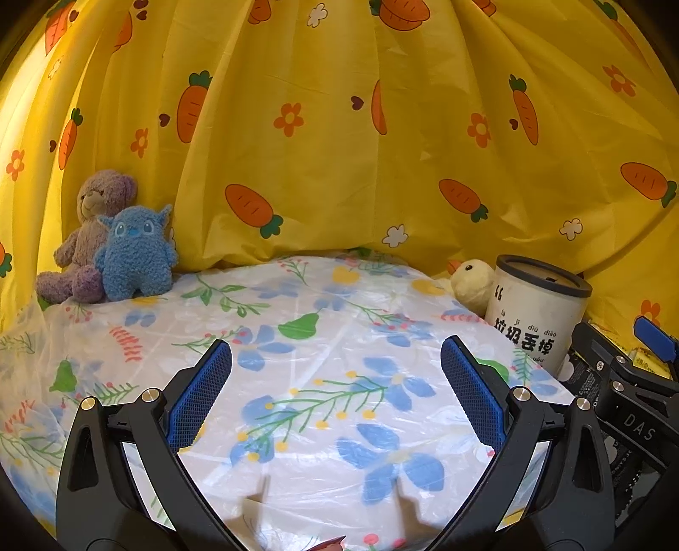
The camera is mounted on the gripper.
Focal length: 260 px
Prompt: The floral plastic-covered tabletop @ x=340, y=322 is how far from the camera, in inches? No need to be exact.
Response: 16

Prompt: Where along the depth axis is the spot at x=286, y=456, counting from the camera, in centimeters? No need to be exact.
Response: 19

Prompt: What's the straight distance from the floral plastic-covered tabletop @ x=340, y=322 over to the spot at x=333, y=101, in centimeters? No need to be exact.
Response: 43

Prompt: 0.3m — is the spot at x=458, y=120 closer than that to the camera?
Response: no

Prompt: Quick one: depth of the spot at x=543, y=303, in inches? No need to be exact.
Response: 12

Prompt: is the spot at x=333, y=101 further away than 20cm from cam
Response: yes

